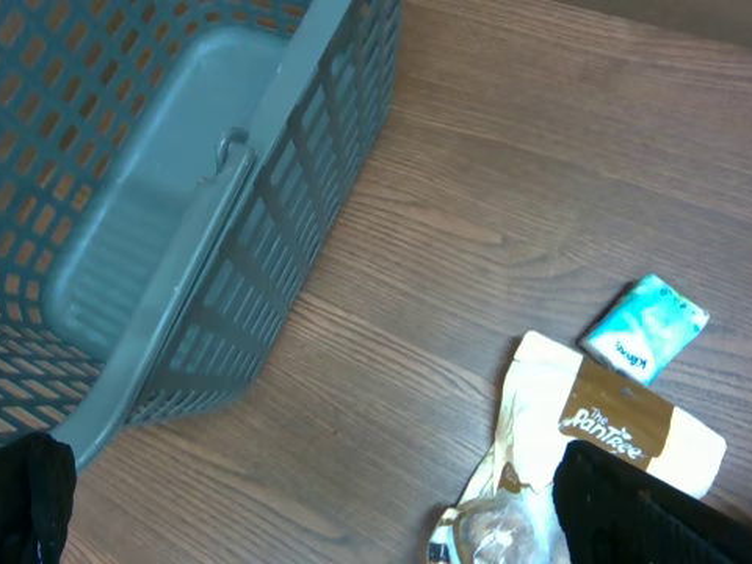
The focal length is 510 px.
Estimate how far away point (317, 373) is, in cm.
44.5
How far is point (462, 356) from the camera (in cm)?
42.6
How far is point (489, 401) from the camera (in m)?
0.412
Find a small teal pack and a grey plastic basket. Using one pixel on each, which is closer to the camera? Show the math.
Small teal pack: pixel (654, 321), depth ≈ 37.7 cm
Grey plastic basket: pixel (65, 243), depth ≈ 48.5 cm
Comparison: 37.7 < 48.5
Answer: small teal pack
